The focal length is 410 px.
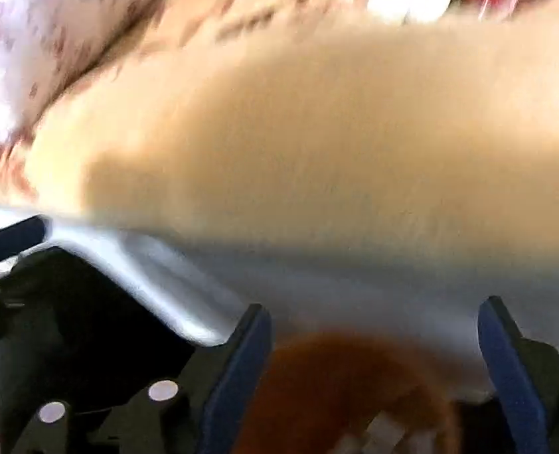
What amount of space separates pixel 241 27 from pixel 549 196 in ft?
1.139

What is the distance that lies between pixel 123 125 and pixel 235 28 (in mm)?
172

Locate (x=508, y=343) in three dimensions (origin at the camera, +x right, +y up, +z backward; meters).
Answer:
(0.054, -0.029, -0.085)

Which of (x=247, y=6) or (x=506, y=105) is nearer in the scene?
(x=506, y=105)

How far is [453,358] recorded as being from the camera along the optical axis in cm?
33.5

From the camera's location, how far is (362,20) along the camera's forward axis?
0.306 m

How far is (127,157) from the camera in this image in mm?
268

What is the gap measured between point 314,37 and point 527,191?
20.1 centimetres

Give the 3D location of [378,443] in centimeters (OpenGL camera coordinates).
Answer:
(12.3, -30.7, -50.5)

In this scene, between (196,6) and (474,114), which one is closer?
(474,114)

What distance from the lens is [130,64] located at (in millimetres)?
409

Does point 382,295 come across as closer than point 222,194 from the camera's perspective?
No

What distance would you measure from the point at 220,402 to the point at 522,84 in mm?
179

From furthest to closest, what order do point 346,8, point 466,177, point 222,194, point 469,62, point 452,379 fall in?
point 452,379
point 346,8
point 222,194
point 469,62
point 466,177

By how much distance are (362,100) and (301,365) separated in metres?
0.321

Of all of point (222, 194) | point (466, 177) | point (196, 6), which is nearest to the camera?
point (466, 177)

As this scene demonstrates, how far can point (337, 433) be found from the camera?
1.758 ft

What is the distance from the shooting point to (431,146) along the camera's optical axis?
0.160 metres

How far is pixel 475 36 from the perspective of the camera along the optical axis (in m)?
0.204

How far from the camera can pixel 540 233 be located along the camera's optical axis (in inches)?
5.35

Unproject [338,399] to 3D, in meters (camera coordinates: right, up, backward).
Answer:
(0.071, -0.235, -0.518)

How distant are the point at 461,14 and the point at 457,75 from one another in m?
0.140

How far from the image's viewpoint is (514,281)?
0.165 meters
